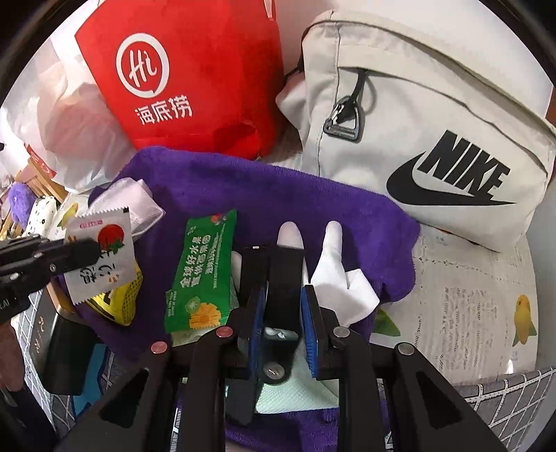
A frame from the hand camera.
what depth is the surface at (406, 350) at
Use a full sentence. In this image, the depth of the surface at (406, 350) is roughly 6.3 centimeters.
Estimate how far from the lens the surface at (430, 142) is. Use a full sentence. From the look of it, the surface at (430, 142) is 12.2 centimeters from the camera.
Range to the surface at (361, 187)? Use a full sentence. The depth of the surface at (361, 187) is 17.3 centimeters.
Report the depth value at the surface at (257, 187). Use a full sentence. The image puts the surface at (257, 187) at a depth of 20.4 centimeters.
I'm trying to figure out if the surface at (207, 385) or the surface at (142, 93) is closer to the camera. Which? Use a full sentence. Looking at the surface at (207, 385) and the surface at (142, 93), the camera sits closer to the surface at (207, 385).
